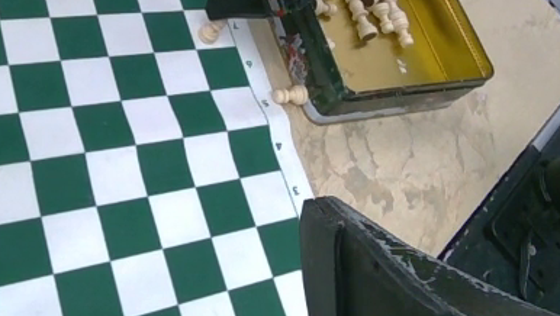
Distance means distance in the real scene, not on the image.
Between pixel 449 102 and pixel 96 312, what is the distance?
1.227 feet

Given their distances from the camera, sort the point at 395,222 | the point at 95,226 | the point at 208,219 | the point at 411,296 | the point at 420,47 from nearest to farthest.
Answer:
1. the point at 411,296
2. the point at 95,226
3. the point at 208,219
4. the point at 395,222
5. the point at 420,47

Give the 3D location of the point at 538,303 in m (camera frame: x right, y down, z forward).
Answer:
(0.205, 0.116, 0.550)

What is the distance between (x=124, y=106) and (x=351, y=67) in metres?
0.22

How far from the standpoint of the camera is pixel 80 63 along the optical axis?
0.43 m

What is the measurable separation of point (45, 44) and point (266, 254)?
0.712 feet

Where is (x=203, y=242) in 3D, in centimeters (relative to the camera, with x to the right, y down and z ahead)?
(-5.3, 5.7, 42.8)

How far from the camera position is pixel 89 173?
1.326ft

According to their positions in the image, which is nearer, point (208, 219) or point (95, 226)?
point (95, 226)

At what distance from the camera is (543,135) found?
0.65 m

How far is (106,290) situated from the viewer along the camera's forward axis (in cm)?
38.2

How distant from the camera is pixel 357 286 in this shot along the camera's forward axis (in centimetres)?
11.7

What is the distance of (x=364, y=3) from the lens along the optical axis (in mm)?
593

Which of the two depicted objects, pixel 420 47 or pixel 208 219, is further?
pixel 420 47

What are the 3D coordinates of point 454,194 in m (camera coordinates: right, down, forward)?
(0.146, 0.030, 0.565)

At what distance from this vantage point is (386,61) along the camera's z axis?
586 mm

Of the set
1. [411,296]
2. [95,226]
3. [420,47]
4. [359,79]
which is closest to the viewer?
[411,296]

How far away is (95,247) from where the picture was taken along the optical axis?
15.31 inches

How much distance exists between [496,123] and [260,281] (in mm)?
314

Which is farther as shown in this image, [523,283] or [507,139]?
[507,139]

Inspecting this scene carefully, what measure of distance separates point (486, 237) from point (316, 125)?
6.73 inches

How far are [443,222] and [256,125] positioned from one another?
7.13 inches

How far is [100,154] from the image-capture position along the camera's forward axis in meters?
0.41
